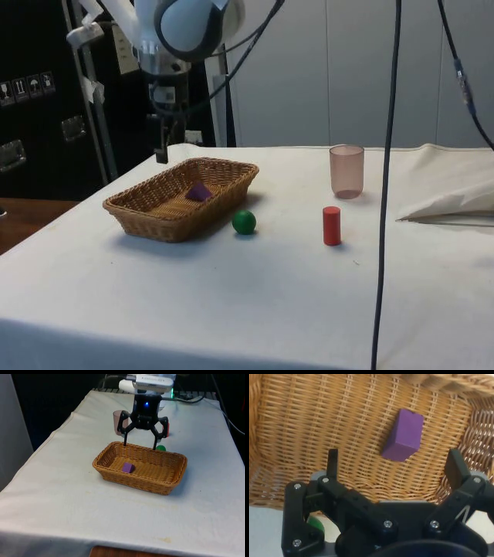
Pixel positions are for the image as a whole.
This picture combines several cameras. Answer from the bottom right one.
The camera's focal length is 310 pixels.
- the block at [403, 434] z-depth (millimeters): 335
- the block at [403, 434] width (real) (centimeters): 4
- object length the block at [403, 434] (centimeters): 6
